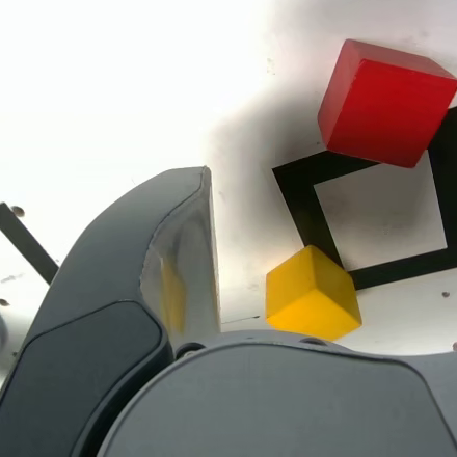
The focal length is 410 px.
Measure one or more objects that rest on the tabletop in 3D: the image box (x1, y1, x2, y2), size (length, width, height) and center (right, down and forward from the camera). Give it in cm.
yellow cube: [266, 246, 362, 341]; [4.7, 4.4, 3.6]; [5.2, 4.1, 26.1] cm

